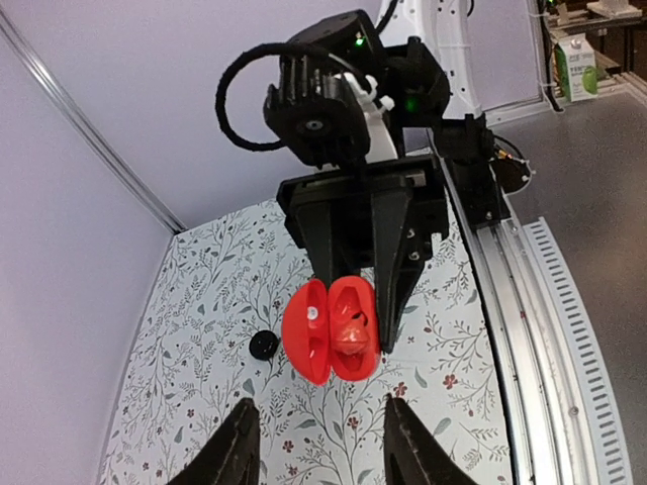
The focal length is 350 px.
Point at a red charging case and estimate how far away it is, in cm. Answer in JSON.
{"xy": [329, 327], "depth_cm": 15.1}
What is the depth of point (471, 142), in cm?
44.1
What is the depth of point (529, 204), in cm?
47.8
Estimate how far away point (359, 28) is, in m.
0.199
